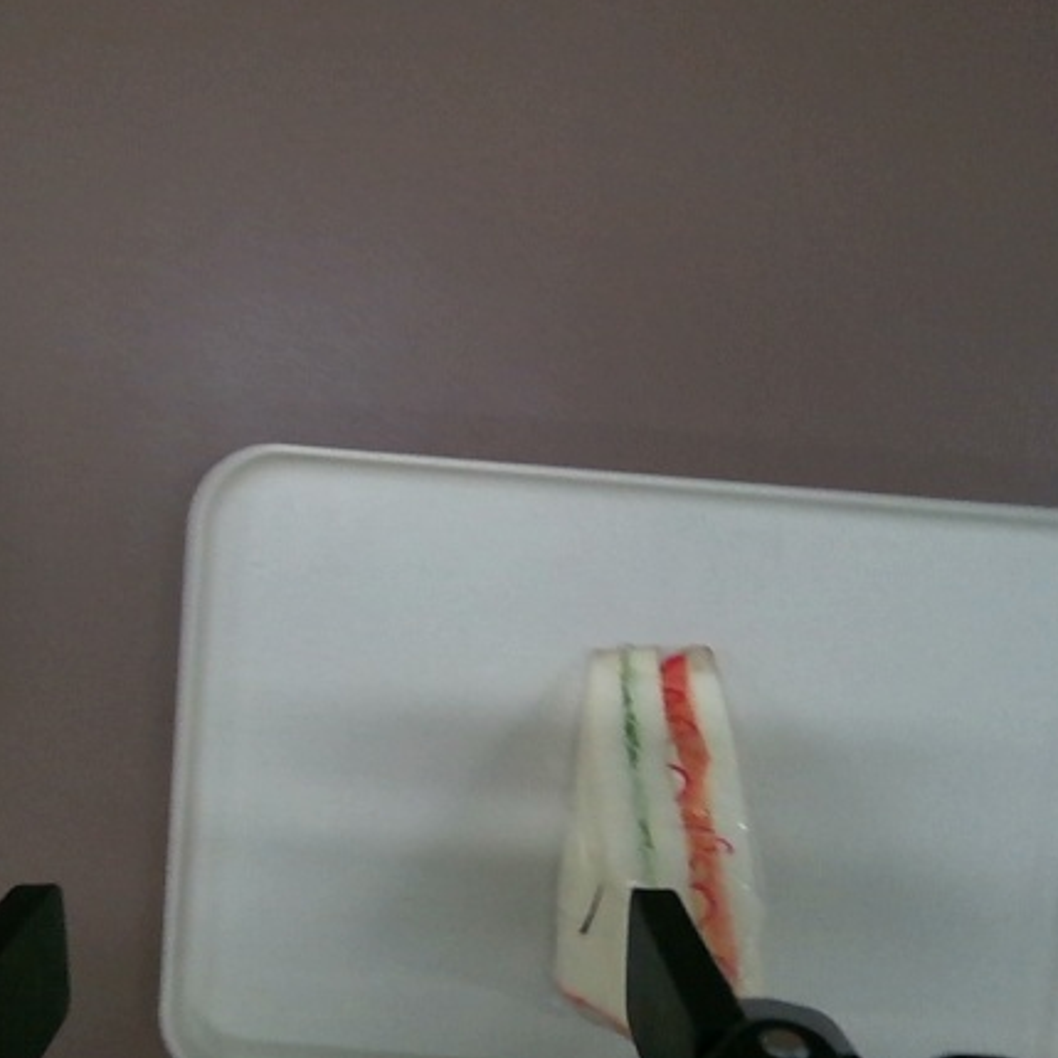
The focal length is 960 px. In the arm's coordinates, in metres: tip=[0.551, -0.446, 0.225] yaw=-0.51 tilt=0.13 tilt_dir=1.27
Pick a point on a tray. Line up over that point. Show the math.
Tray: pixel (938, 662)
Spot straight below the gripper: (408, 701)
Gap right in the image ≈ 0.211 m
Gap up in the image ≈ 0.012 m
Image right, in the arm's axes = (cos(yaw), sin(yaw)) = (cos(-0.51), sin(-0.51)) = (0.873, -0.488)
Image up, in the arm's axes = (-sin(yaw), cos(yaw)) = (0.488, 0.873)
Move = gap right × image right + gap up × image up = 0.211 × (0.873, -0.488) + 0.012 × (0.488, 0.873) = (0.190, -0.092) m
Target = tip + move = (0.551, -0.446) + (0.190, -0.092) = (0.741, -0.538) m
Distance to move = √(0.190² + (-0.092)²) = 0.211 m
Lined up already (within 0.02 m)? 0.211 ≥ 0.02, so no
